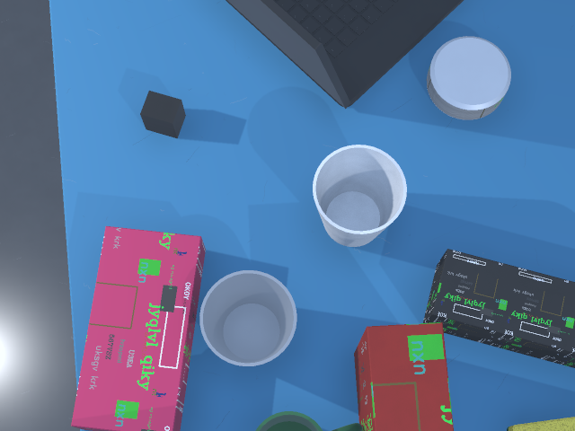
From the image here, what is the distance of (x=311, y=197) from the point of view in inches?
38.21

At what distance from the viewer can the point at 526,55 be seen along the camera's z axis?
40.04 inches

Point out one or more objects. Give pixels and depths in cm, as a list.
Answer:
- cup (248, 318): 93.0 cm
- can (468, 77): 97.1 cm

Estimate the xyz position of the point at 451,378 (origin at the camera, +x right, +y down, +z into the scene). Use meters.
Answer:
(0.161, 0.161, 0.917)

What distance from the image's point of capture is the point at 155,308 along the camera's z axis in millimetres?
883

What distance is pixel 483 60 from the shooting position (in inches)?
38.45

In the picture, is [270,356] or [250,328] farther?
[250,328]

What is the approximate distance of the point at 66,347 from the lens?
1.748 meters

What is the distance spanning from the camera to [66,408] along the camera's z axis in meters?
1.716

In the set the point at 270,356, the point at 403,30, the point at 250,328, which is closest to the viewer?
the point at 270,356

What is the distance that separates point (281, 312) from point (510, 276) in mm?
220

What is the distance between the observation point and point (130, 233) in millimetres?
904

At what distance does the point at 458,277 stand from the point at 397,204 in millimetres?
90

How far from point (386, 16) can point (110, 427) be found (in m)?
0.519

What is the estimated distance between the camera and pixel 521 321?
86.3 cm

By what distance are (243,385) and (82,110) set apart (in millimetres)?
341

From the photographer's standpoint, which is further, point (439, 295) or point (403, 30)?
point (403, 30)

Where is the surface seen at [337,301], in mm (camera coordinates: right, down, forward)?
(50, 86, 939)
